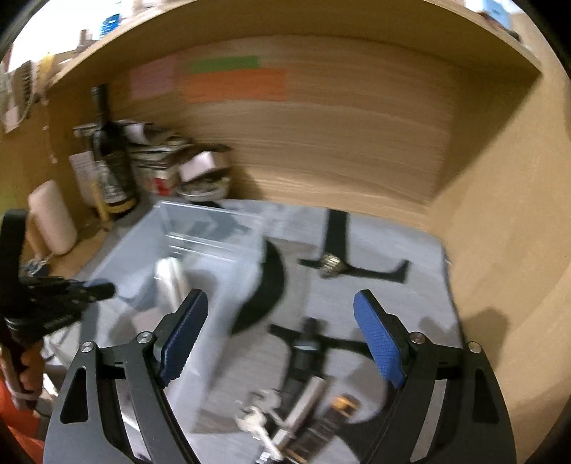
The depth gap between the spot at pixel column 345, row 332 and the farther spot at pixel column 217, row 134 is 7 inches.
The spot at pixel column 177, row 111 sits 15 inches from the camera.
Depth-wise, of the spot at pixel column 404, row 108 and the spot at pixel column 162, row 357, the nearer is the spot at pixel column 162, row 357.
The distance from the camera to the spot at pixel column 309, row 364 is 8 inches.
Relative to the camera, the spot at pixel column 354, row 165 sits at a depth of 15 inches.
